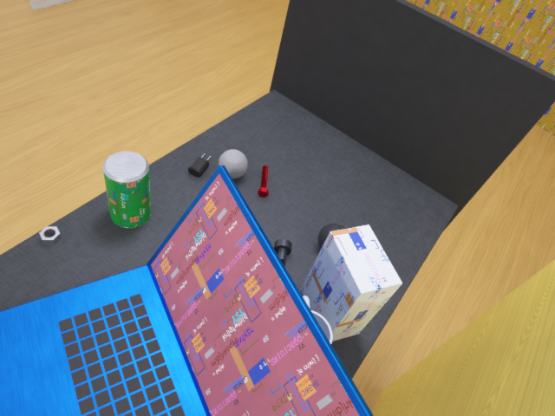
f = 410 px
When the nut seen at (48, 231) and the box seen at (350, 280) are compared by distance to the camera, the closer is the box.
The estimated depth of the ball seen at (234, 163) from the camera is 77 centimetres.
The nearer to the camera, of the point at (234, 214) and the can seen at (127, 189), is the point at (234, 214).
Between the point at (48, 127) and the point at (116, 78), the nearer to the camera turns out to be the point at (48, 127).
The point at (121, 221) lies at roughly 68 centimetres from the camera.
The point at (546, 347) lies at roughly 65 centimetres from the camera.
